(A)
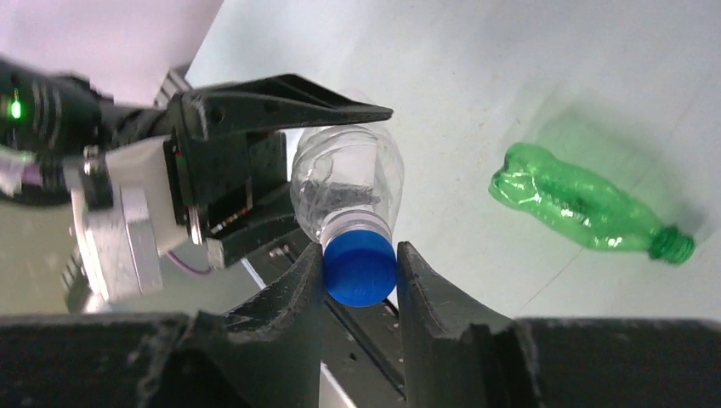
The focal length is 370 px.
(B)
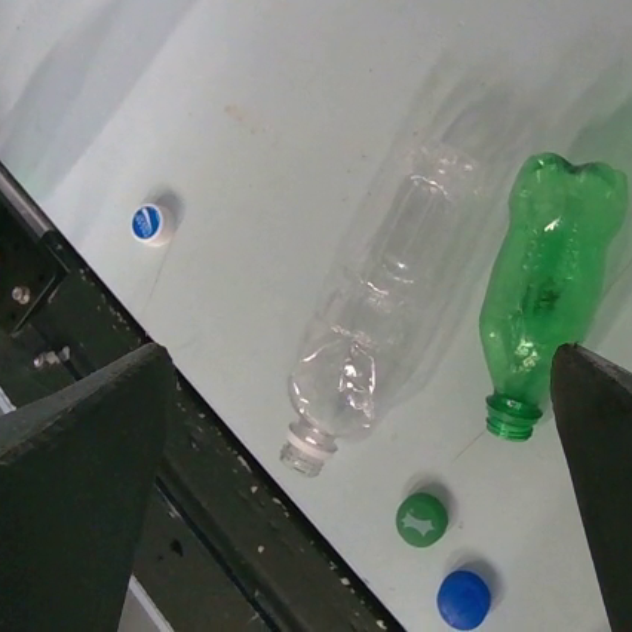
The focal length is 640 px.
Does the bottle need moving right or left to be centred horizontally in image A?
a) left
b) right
a

